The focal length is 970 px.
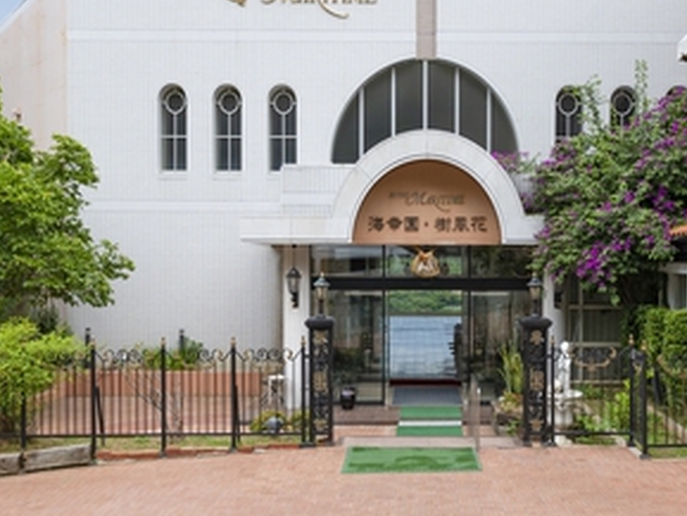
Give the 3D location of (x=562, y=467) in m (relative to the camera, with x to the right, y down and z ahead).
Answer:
(2.69, 2.55, 11.77)

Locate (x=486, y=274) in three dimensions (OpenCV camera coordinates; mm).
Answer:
(2899, 328, 19402)

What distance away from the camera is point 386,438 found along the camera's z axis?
14621 millimetres

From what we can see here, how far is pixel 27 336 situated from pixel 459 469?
6446mm

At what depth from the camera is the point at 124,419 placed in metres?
17.3

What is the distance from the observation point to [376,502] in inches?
400

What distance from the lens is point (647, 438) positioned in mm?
12645

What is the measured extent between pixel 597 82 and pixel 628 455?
9897mm

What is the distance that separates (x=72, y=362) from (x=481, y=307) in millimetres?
8369

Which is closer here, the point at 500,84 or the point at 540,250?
the point at 540,250

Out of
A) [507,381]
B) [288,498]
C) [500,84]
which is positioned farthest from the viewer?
[500,84]

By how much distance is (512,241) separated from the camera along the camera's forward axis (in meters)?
17.8

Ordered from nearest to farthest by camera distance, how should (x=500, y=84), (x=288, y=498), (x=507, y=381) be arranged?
1. (x=288, y=498)
2. (x=507, y=381)
3. (x=500, y=84)

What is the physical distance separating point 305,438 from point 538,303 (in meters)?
6.78

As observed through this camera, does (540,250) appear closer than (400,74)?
Yes

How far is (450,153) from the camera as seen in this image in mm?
17662

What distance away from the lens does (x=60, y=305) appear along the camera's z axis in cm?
2206

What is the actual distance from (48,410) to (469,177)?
8.76m

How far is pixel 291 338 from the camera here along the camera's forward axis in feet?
64.4

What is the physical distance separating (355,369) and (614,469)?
8588mm

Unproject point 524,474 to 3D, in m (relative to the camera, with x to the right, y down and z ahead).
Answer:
(2.15, 2.54, 11.42)

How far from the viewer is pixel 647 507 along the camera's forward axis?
9454mm

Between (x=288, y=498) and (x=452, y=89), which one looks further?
(x=452, y=89)
